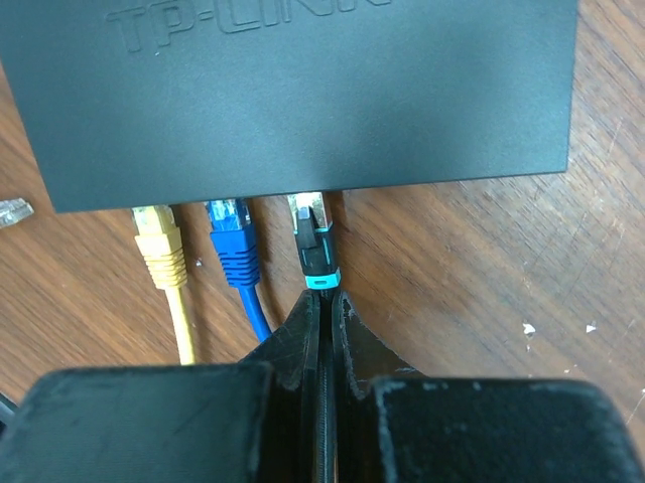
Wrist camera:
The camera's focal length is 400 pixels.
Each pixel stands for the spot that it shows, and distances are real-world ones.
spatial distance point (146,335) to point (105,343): 0.025 m
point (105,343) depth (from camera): 0.187 m
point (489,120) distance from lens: 0.096 m
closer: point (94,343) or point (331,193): Point (331,193)
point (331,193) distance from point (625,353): 0.117 m
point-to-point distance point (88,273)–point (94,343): 0.039 m
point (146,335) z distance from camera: 0.180 m
